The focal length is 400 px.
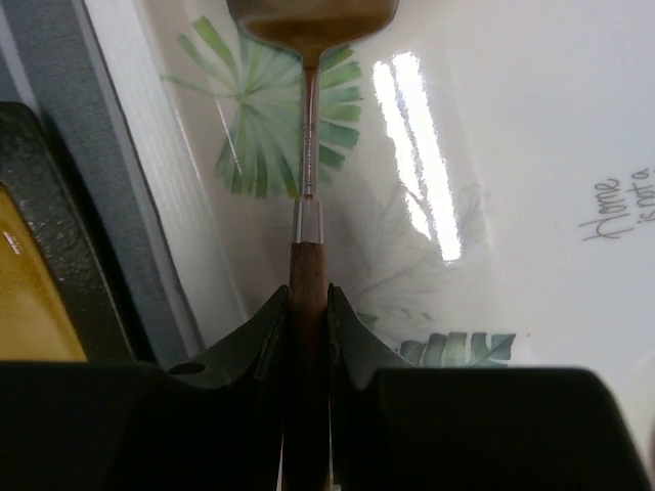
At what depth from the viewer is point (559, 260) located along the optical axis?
0.487 ft

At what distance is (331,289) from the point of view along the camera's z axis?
0.140 metres

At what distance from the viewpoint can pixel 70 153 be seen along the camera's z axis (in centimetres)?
14.2

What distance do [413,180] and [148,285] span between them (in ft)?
0.352

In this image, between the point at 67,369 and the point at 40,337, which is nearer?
the point at 67,369

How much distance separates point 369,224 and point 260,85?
0.064 m

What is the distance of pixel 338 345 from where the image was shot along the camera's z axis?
9.1 cm

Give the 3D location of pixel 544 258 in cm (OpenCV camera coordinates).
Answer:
(8.1, 0.2, 14.9)

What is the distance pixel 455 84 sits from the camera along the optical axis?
138mm

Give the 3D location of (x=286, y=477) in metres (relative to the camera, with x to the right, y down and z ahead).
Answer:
(-0.011, 0.059, 0.105)

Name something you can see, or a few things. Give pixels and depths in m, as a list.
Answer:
- spoon (309,165): 0.129 m

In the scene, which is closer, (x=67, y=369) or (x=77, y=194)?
(x=67, y=369)

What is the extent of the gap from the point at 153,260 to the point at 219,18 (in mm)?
91

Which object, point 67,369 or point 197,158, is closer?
point 67,369

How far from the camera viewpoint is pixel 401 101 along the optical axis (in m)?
0.140

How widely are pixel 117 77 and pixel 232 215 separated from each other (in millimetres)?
65

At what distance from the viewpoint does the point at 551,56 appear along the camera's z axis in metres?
0.135

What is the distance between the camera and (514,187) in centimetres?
14.4
